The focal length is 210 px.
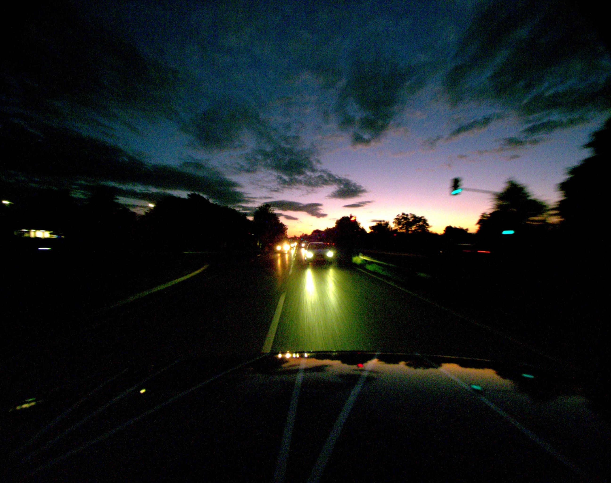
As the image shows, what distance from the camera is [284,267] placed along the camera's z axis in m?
14.1

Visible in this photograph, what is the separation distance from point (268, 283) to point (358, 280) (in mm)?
3614

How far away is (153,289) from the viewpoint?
7.39 metres

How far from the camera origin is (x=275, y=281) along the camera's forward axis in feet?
29.8

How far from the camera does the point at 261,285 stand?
333 inches

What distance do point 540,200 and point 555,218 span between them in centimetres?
206

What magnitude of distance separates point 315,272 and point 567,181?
82.1 feet

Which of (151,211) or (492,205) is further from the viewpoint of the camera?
(151,211)

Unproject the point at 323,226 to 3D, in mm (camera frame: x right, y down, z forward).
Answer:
(3196, -3421, 41497)

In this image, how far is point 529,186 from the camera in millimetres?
20977

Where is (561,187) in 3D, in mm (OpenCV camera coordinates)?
(22943, -5022, 19294)

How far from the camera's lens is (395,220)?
7263cm

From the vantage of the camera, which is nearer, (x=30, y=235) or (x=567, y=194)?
(x=567, y=194)

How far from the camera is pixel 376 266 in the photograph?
11.0 m

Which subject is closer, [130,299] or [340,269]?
[130,299]

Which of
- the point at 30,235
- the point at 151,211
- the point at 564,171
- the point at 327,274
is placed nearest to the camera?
the point at 327,274

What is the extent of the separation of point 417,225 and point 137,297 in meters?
69.9

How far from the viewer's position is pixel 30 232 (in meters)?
61.0

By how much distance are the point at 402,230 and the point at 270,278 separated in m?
69.0

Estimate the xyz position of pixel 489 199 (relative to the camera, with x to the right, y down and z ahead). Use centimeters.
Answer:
(1915, -467, 2243)

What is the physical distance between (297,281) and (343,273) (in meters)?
2.66

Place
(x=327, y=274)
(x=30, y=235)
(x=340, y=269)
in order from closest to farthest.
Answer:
(x=327, y=274), (x=340, y=269), (x=30, y=235)

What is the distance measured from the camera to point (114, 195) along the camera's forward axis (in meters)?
49.6
